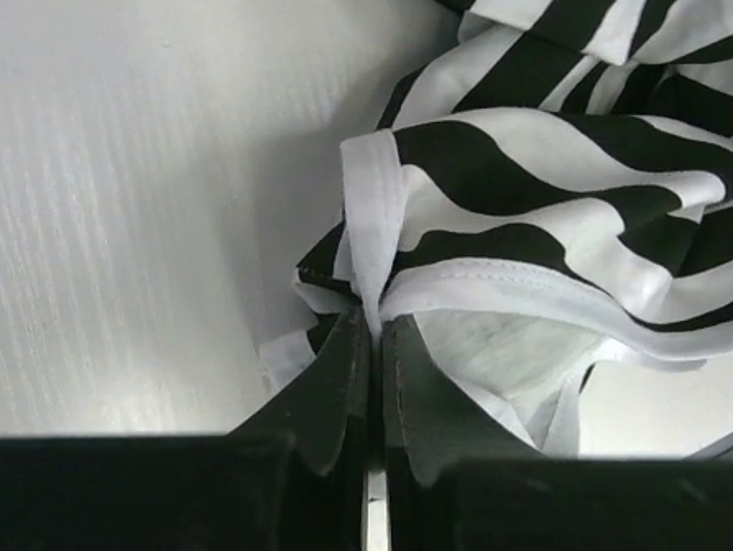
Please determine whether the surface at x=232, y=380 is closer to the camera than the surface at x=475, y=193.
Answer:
No
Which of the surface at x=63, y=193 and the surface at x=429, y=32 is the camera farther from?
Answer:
The surface at x=429, y=32
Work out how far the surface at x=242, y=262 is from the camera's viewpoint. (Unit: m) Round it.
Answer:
About 0.20 m
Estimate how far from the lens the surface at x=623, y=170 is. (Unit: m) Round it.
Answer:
About 0.19 m
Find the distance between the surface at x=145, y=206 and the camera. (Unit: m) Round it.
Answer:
About 0.19 m
